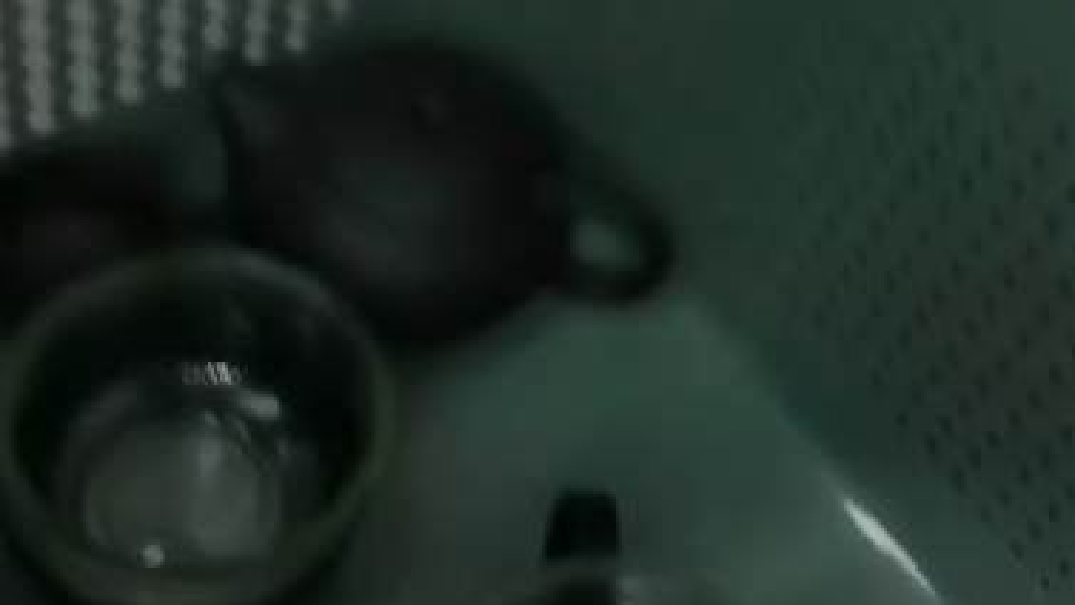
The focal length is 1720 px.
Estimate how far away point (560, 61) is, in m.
0.441
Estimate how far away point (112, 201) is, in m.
0.400
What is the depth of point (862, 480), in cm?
42.8
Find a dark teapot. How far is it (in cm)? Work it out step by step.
Location: (397, 169)
Edges: (241, 229), (576, 157)
Apparent size = sqrt((576 - 241)**2 + (229 - 157)**2) = 343 px
True size ~ 8.4 cm
Depth = focal length * true size / apparent size = 1720 * 8.4 / 343 = 42.1 cm
